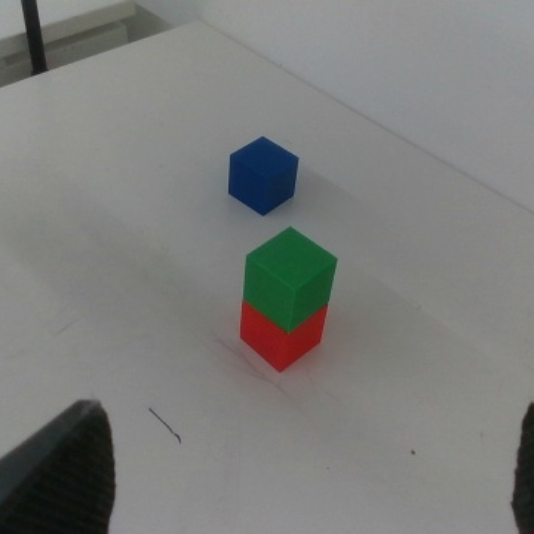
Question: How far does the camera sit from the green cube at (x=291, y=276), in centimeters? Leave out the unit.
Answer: 49.7

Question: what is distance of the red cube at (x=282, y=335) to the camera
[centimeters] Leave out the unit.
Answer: 53.2

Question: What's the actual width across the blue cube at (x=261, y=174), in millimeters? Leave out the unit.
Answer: 77

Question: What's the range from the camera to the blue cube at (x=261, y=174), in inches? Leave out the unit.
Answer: 25.6

